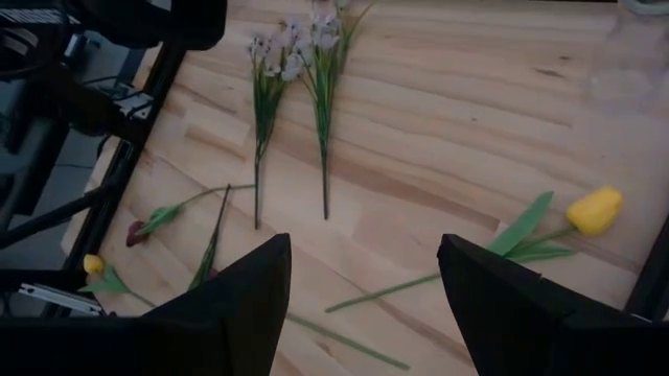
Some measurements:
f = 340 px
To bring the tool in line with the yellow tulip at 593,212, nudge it right.
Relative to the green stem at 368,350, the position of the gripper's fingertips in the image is higher.
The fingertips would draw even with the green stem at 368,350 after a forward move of 21 centimetres.
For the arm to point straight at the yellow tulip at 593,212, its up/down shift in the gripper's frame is 6 centimetres down.
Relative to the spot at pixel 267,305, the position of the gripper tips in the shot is higher.
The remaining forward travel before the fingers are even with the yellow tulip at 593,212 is 17 centimetres.
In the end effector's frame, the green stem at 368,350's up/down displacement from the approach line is 26 centimetres down.
